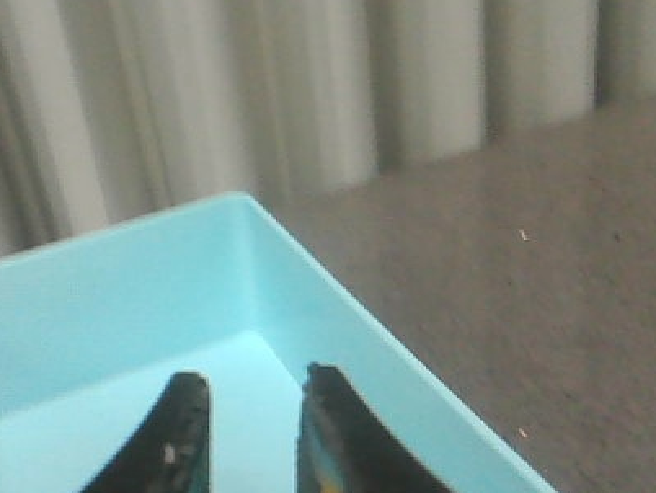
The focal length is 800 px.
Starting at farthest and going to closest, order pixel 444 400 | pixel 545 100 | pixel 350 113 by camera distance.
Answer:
1. pixel 545 100
2. pixel 350 113
3. pixel 444 400

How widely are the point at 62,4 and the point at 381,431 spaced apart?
0.57m

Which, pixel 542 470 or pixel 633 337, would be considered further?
pixel 633 337

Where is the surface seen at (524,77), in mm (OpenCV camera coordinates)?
(185, -160, 786)

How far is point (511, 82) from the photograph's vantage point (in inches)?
30.97

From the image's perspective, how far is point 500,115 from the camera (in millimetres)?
804

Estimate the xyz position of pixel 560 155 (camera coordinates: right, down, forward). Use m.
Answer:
(0.215, -0.084, 0.775)

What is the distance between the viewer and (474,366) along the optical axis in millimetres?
512

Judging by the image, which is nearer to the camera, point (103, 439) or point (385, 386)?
point (385, 386)

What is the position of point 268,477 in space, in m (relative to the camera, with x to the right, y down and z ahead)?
(-0.032, 0.124, 0.432)

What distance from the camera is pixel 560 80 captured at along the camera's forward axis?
2.615 ft

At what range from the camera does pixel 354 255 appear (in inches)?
25.28

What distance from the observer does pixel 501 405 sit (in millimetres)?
479

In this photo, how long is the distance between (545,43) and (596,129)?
4.18 inches

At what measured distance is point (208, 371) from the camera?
51.4cm

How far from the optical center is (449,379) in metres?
0.50

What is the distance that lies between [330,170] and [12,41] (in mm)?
296

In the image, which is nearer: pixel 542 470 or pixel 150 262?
pixel 542 470

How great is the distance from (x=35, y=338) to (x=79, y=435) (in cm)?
6.3

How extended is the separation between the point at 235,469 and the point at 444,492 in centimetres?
37.7

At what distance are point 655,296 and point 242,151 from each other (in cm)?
33.9

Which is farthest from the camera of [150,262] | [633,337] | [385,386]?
[633,337]

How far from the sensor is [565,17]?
0.77m
